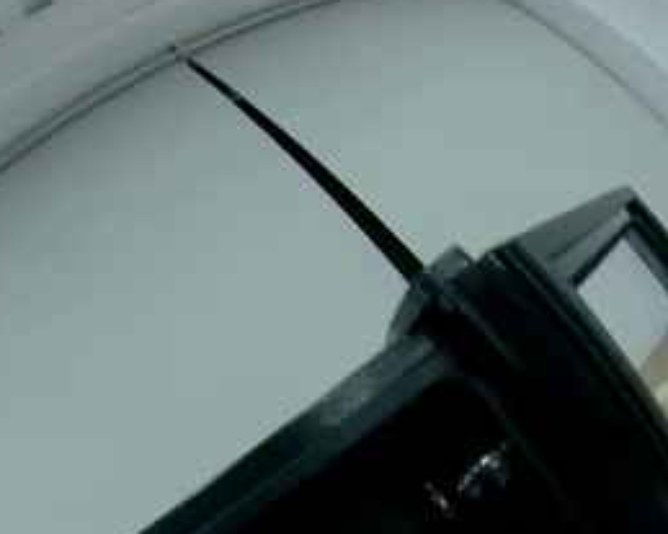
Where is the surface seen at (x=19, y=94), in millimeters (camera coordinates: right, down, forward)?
(-1121, -744, 1227)

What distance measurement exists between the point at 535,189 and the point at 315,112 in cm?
80.7

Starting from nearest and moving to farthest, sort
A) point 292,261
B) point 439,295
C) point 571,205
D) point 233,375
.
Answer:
1. point 439,295
2. point 233,375
3. point 292,261
4. point 571,205

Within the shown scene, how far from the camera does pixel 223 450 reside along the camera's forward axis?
0.84 meters

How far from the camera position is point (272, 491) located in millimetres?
195

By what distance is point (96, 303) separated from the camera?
1.01m

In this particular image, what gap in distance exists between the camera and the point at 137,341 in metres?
0.96

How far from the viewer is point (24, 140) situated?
1304 millimetres

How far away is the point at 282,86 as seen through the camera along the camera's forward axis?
152.9 cm

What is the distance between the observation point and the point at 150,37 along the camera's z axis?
1.50m

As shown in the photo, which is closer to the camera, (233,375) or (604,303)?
(233,375)

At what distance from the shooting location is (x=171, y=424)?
2.808 ft

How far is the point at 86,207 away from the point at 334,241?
2.688 ft

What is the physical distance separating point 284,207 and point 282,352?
47.2 cm

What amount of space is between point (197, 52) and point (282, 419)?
156.5 centimetres

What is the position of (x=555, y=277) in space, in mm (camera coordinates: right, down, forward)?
(104, 0, 182)

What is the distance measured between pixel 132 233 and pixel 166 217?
115 mm

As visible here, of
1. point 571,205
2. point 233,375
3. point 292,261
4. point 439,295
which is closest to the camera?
point 439,295

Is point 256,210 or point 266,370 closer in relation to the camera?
point 266,370

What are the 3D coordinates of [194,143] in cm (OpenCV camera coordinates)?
(-46.8, -45.2, 135.8)

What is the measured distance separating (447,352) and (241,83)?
5.125ft

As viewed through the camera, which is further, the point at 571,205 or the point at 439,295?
the point at 571,205

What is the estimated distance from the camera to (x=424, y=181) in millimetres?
1337
